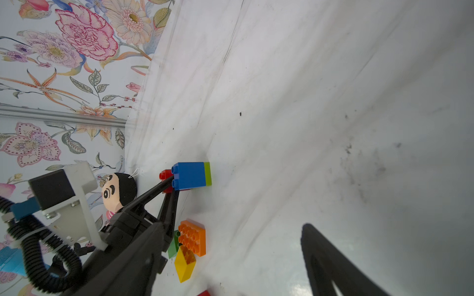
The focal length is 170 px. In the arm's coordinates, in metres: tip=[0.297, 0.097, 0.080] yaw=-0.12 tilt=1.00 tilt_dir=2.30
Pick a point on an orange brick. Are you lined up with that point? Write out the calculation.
Orange brick: pixel (195, 237)
Where the gripper would land if it went straight down: (294, 214)
Offset right in the image ≈ -0.143 m
Offset up in the image ≈ -0.057 m
Image right, in the arm's axes = (cos(yaw), sin(yaw)) = (cos(-0.12), sin(-0.12)) = (0.993, -0.120)
Image up, in the arm's axes = (-sin(yaw), cos(yaw)) = (0.120, 0.993)
Move = offset right × image right + offset up × image up = -0.143 × (0.993, -0.120) + (-0.057) × (0.120, 0.993) = (-0.149, -0.039) m
Goal = tip + move = (0.297, 0.097) + (-0.149, -0.039) = (0.148, 0.058) m
Distance to move = √((-0.149)² + (-0.039)²) = 0.154 m
Lined up (within 0.02 m)? 0.154 ≥ 0.02, so no
